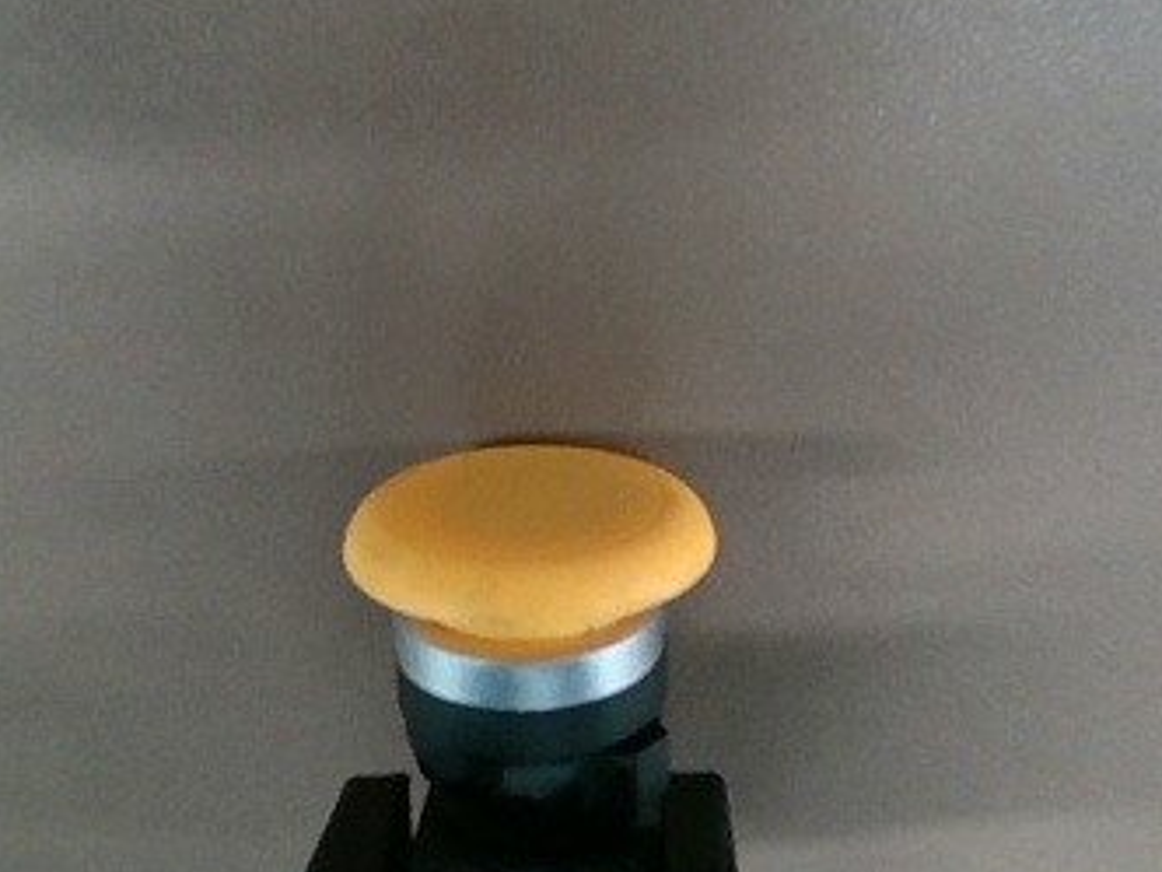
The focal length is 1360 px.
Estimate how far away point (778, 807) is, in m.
0.171
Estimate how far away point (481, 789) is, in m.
0.140
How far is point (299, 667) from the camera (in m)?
0.166
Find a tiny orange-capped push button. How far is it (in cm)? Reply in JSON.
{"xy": [523, 551], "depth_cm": 13.5}
